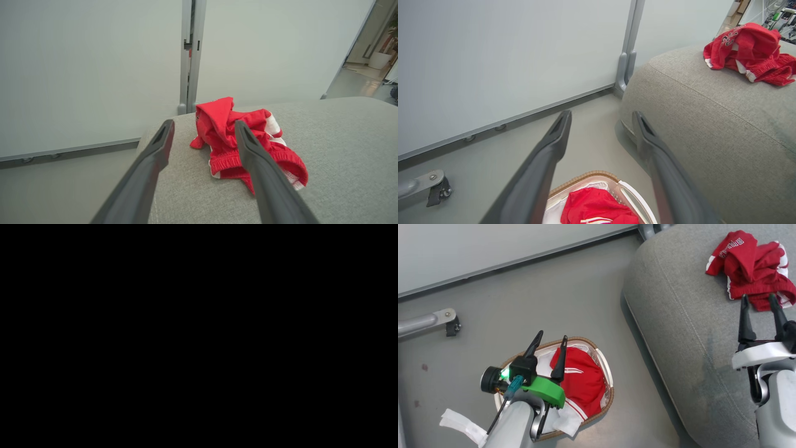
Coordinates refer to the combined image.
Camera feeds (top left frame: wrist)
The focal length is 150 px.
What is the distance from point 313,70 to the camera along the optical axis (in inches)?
33.90

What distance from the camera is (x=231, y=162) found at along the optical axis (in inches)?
8.41

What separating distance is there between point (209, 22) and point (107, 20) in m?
0.332

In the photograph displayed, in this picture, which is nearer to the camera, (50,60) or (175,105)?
(50,60)

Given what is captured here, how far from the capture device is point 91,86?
0.513 meters

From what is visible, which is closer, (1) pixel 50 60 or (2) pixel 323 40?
(1) pixel 50 60

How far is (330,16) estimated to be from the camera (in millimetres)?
702

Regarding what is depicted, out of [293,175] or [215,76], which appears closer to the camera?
[293,175]

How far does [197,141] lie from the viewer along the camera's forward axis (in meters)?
0.291

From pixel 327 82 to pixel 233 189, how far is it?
3.692 ft

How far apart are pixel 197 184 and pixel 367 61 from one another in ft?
16.965

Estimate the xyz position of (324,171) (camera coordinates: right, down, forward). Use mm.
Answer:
(221, 104, 261)

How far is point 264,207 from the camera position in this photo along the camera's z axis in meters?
0.063

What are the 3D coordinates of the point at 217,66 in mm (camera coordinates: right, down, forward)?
(78, -194, 643)

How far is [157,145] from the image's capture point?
0.085 meters

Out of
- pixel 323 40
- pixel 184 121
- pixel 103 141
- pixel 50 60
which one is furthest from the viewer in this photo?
pixel 323 40

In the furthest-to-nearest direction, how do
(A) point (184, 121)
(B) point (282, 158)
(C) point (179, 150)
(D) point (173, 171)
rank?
(A) point (184, 121), (C) point (179, 150), (D) point (173, 171), (B) point (282, 158)

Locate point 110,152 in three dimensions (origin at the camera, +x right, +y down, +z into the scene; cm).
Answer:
(-41.2, 18.6, 69.4)

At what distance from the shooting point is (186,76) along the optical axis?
625mm

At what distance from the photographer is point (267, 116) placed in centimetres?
23.5

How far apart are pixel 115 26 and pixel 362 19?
1235mm

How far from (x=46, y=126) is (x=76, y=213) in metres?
0.323

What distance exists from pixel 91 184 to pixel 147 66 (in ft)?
1.598
